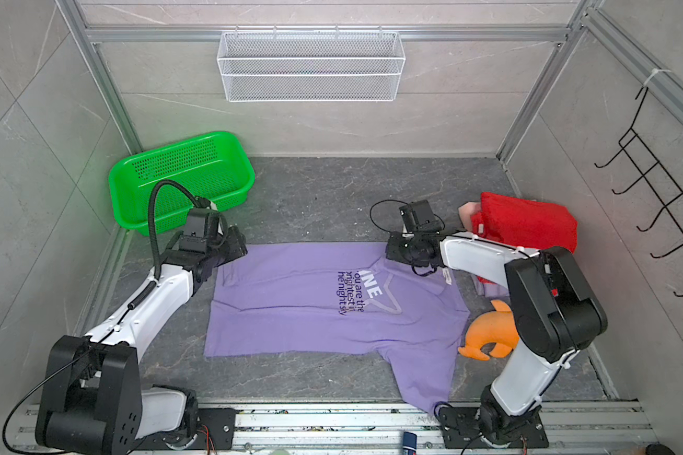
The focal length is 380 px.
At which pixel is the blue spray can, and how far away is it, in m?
(409, 440), 0.731 m
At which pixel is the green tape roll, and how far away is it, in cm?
(278, 453), 73.0 cm
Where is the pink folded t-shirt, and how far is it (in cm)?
(466, 210), 107.3 cm
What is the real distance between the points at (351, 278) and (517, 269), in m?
0.493
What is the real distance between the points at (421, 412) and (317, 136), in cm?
78.3
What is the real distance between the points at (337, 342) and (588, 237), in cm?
65.3
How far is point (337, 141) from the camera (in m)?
1.211
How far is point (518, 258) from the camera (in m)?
0.543
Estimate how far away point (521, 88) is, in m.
1.077
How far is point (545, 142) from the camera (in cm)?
106.4
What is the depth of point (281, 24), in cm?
92.7
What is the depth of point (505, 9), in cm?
90.5
